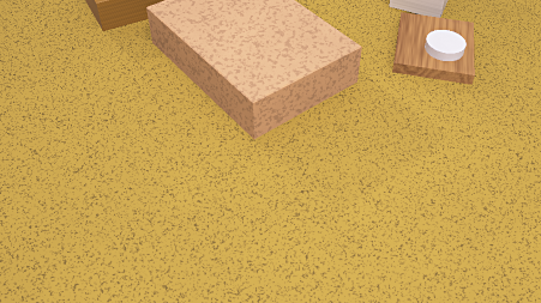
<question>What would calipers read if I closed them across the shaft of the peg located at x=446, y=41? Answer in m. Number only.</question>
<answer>0.027</answer>
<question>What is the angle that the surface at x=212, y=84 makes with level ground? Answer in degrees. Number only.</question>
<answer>90</answer>
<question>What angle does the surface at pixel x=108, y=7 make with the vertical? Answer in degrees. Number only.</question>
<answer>1</answer>
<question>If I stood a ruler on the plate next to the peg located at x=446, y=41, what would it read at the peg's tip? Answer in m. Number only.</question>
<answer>0.007</answer>
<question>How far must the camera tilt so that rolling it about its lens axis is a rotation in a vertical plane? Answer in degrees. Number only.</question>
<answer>48</answer>
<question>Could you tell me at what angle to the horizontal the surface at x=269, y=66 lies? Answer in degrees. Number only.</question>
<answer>0</answer>
